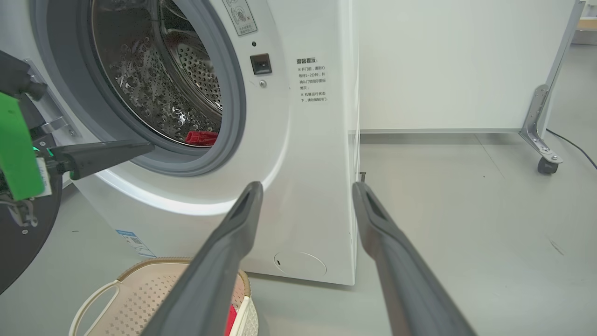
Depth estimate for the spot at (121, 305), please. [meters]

The depth is 0.425 m.

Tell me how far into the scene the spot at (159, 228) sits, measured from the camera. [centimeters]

The spot at (159, 228) sits about 48.9 cm away.

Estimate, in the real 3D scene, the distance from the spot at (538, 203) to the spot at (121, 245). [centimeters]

Straight line: 121.6 cm.

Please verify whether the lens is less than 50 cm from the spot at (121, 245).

No

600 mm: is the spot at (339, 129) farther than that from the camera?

No

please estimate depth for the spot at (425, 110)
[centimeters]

I'd say 79.0 cm.

